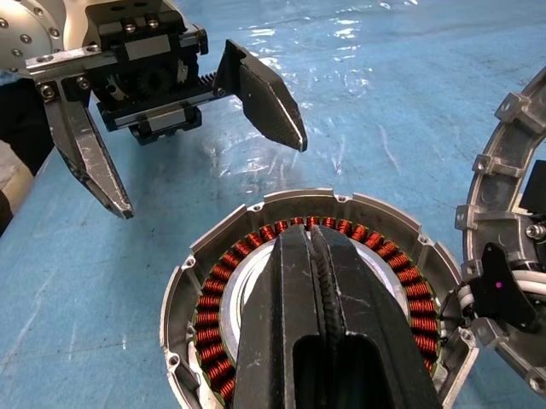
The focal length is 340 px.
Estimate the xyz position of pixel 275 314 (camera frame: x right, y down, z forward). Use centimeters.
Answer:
(0.1, 2.1, 6.3)

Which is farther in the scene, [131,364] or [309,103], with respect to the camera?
[309,103]

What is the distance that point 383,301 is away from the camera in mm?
67

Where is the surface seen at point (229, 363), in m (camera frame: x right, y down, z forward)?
(-0.013, 0.050, 0.106)

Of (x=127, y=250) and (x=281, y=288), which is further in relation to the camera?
(x=127, y=250)

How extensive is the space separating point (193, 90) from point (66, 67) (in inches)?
2.23

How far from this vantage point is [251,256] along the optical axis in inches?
5.09

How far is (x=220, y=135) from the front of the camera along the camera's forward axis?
244 millimetres

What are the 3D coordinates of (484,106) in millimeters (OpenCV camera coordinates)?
(151, -70, 235)

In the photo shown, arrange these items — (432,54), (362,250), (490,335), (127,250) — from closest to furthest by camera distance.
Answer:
(490,335), (362,250), (127,250), (432,54)

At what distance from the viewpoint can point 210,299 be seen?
0.393 ft

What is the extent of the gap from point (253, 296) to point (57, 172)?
226 millimetres

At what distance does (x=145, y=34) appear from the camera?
147mm

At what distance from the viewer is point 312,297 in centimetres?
6.6

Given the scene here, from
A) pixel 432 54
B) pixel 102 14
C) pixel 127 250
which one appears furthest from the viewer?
pixel 432 54

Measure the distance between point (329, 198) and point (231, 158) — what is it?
104 mm

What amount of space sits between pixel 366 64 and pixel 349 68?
17 millimetres

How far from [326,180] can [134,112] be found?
10.9 centimetres

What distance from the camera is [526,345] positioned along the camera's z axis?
8.2 cm

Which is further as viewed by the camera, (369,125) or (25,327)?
(369,125)

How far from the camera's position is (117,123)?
16.1 centimetres

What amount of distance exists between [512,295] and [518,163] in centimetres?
4.0

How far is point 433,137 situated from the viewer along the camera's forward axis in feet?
0.71
